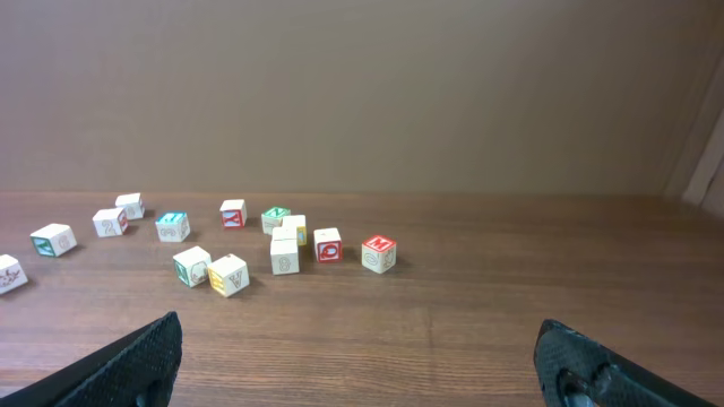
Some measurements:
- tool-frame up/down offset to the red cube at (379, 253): down 15.4 centimetres
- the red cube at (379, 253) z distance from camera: 41.5 centimetres
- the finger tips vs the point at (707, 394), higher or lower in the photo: higher
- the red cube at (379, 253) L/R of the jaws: right
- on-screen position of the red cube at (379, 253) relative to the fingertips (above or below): above
